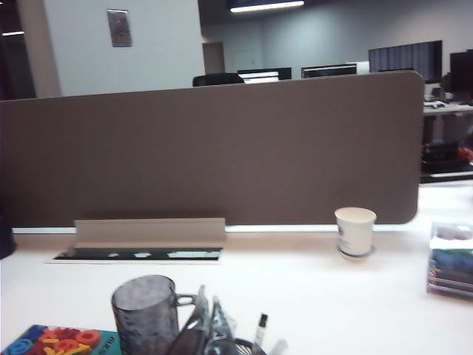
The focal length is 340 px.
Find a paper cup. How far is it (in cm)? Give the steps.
Location: (355, 221)
Edge pixels: (355, 207), (355, 256)
Apparent span = 256 - 207 = 49 px
Physical span ≈ 9.5 cm
Distance from the camera = focal length × physical span / apparent span = 340 × 9.5 / 49 = 65.9 cm
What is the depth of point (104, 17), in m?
2.082
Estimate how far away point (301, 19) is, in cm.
484.0
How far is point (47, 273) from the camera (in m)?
0.683
